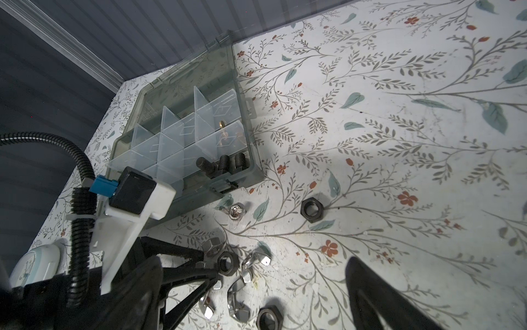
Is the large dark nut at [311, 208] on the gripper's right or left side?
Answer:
Right.
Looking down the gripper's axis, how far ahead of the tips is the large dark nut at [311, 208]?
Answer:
11.1 cm.
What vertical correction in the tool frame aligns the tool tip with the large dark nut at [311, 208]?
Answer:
5.6 cm down.
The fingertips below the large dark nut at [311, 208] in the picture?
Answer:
Yes.
